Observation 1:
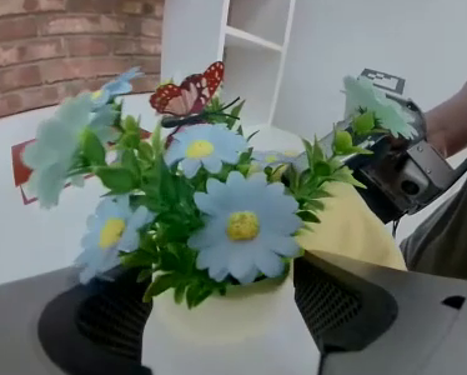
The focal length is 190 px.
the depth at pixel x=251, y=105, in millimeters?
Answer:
~623mm
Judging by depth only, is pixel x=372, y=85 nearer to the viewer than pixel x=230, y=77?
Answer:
Yes
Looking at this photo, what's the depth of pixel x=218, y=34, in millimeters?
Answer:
~299mm
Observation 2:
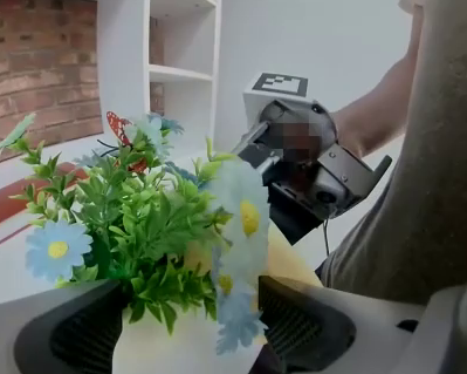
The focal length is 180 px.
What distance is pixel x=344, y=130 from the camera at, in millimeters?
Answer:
~166mm
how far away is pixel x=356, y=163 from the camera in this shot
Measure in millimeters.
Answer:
~139mm
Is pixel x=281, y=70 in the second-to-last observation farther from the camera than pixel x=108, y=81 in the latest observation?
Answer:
Yes
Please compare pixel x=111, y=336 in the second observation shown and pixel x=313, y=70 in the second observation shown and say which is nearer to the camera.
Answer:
Pixel x=111, y=336 in the second observation shown
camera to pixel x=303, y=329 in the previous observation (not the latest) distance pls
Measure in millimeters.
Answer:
~157mm
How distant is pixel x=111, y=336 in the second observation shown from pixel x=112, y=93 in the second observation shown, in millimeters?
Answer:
~527mm
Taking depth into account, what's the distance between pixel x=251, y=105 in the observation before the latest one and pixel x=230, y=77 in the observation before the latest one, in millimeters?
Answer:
~143mm
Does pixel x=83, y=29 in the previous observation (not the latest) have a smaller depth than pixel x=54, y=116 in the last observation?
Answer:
Yes
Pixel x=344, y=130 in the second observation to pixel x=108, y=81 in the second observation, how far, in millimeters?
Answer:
~538mm
